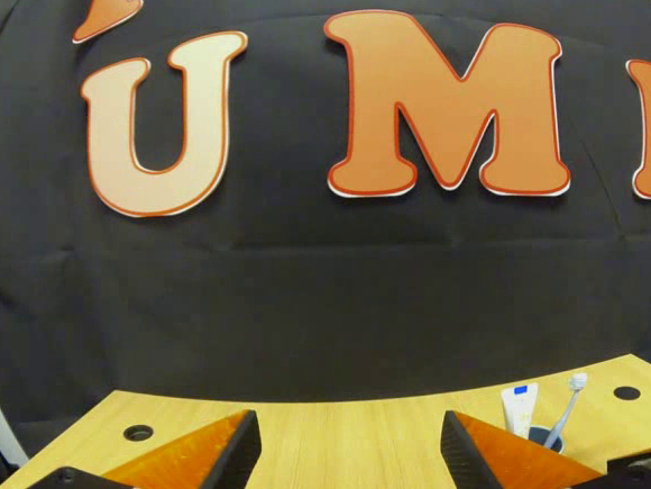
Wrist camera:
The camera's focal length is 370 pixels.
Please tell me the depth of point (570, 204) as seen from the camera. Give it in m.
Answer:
0.554 metres
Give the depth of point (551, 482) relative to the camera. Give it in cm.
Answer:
6.8 centimetres
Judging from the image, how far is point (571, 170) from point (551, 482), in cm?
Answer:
65.5 centimetres
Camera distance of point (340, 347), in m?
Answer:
0.626 metres
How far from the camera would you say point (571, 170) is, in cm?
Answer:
53.5 centimetres
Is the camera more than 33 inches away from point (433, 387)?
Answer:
No
